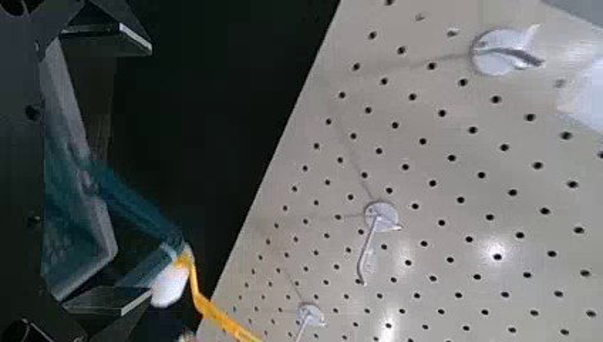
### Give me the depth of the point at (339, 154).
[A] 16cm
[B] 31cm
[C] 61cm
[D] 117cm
[B] 31cm

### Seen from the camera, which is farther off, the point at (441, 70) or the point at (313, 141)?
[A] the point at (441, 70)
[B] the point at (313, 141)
[B] the point at (313, 141)

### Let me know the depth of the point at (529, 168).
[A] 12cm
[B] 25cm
[B] 25cm

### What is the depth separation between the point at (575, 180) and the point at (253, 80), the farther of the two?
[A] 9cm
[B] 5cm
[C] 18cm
[A] 9cm

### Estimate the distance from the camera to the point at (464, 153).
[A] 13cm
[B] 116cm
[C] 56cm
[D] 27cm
[D] 27cm

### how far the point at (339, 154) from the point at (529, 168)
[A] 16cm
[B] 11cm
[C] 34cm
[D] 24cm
[A] 16cm

